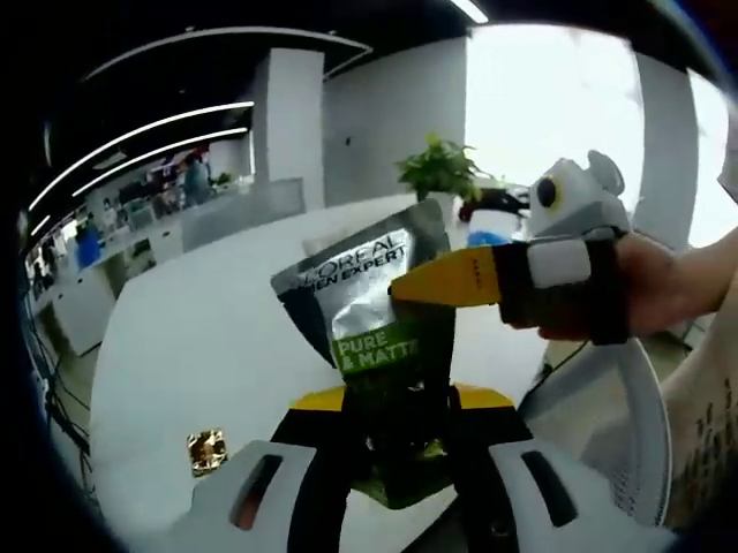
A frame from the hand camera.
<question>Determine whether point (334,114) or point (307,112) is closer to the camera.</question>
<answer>Going with point (307,112).</answer>
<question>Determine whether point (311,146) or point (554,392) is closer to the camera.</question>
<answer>Going with point (554,392).</answer>
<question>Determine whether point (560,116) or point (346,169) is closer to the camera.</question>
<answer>Going with point (560,116).</answer>
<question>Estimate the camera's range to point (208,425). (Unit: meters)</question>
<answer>Roughly 0.21 m from the viewpoint.</answer>
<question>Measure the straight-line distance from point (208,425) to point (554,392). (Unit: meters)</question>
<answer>Looks like 0.46 m.</answer>
